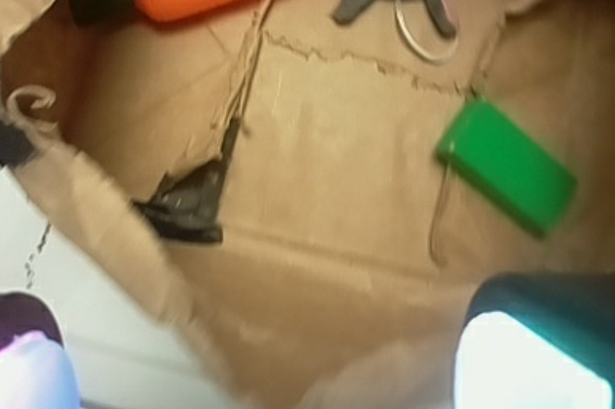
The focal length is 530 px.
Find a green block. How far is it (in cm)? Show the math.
Position in the image: (485, 148)
Endpoints: (452, 121), (564, 211)
Span in pixels = sqrt((564 - 452)**2 + (211 - 121)**2) = 144 px
Physical span ~ 6.5 cm
Distance = focal length * physical span / span in pixels = 530 * 6.5 / 144 = 23.9 cm
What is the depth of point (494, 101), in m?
0.25
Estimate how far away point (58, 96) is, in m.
0.26
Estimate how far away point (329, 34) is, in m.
0.26
